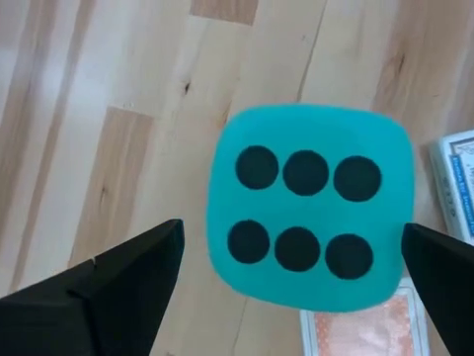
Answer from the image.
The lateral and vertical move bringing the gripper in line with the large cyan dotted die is 6 millimeters right and 5 millimeters up.
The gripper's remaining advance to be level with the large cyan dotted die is 8 millimeters.
